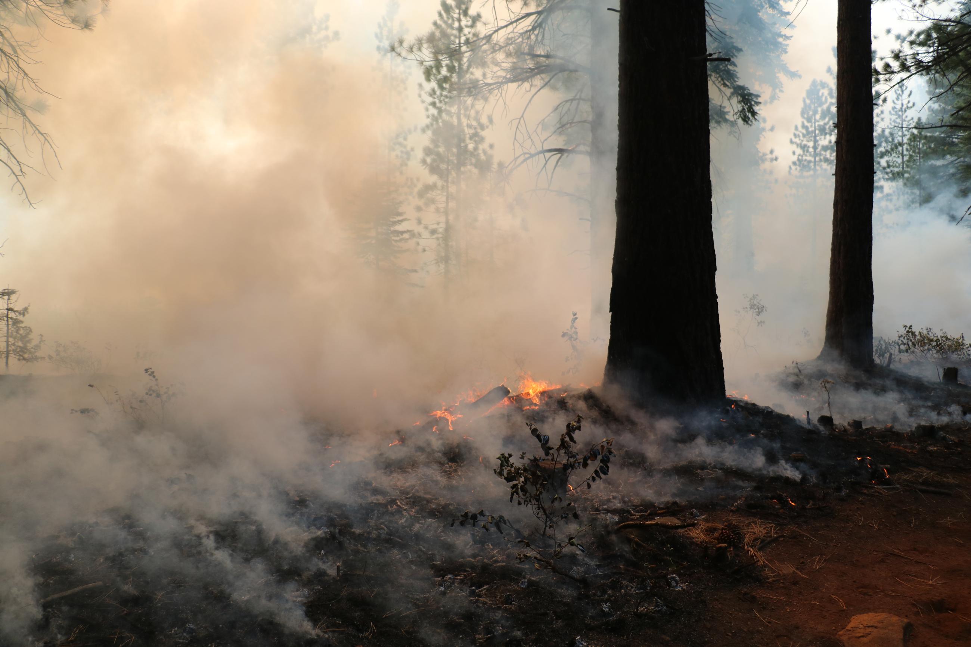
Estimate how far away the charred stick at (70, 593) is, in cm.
265.6
